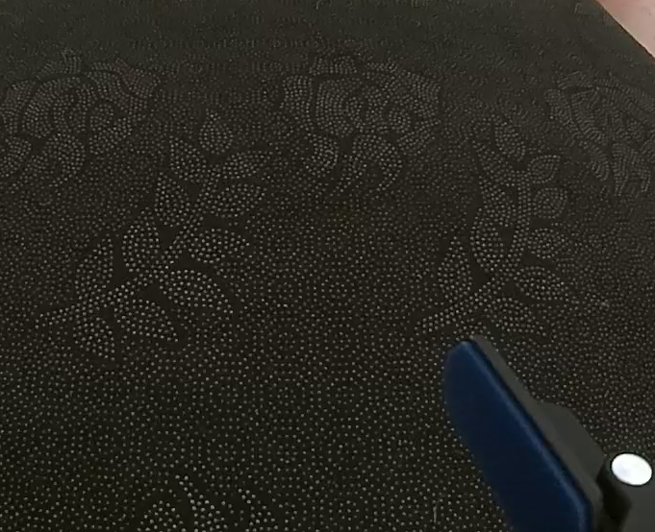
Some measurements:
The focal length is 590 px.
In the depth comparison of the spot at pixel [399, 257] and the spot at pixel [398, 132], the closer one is the spot at pixel [399, 257].
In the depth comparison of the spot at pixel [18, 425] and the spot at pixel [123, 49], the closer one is the spot at pixel [18, 425].
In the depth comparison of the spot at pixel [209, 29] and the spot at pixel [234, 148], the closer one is the spot at pixel [234, 148].
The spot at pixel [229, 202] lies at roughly 0.281 meters from the camera.
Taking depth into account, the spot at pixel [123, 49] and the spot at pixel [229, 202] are 0.136 meters apart.
